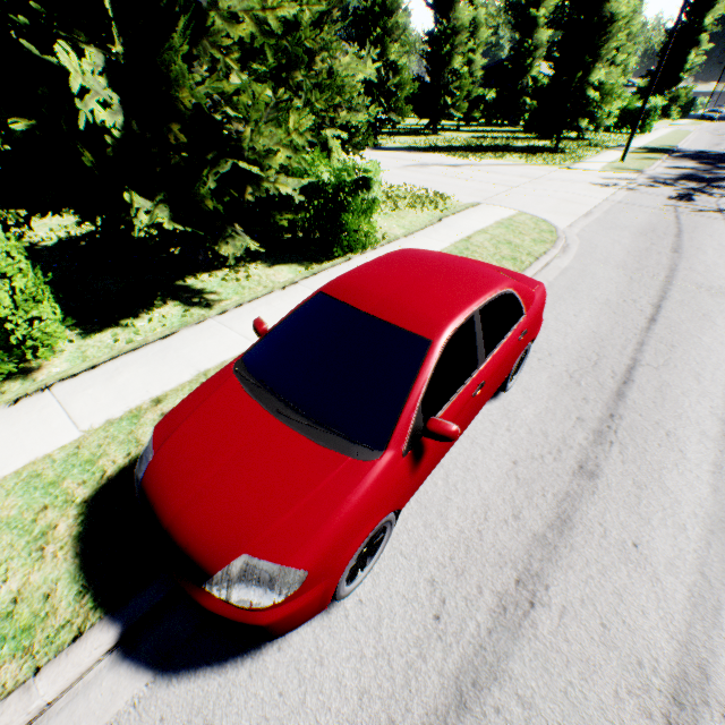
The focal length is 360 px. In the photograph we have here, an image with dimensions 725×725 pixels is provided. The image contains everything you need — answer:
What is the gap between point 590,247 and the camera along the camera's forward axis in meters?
9.10

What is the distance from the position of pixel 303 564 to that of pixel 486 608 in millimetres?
1561

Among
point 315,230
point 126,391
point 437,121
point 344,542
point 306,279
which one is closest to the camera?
point 344,542

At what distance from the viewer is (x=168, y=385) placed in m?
4.48

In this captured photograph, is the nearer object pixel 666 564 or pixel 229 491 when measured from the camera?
pixel 229 491

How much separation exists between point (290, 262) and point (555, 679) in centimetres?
758

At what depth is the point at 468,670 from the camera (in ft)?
7.95

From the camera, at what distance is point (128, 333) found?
556 centimetres

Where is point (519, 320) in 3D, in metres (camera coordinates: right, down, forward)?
(1.70, -0.46, 3.92)

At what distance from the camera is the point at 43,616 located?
2520 mm

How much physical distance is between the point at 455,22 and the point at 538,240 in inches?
1115

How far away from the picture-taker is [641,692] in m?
2.34

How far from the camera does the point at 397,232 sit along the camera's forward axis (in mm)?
9742

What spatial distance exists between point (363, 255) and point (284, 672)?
7249mm

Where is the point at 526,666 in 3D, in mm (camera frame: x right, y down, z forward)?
(1102, 2048, 2441)

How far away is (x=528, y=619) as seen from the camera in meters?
2.66

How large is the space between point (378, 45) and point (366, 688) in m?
26.9

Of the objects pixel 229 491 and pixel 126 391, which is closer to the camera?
pixel 229 491

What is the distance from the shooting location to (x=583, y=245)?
30.2 ft

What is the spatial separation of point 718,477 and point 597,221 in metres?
9.71

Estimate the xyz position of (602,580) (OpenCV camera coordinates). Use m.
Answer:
(1.90, 1.73, 2.88)

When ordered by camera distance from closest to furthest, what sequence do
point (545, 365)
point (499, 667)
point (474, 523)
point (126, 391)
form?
point (499, 667) → point (474, 523) → point (126, 391) → point (545, 365)

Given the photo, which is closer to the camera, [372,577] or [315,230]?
[372,577]
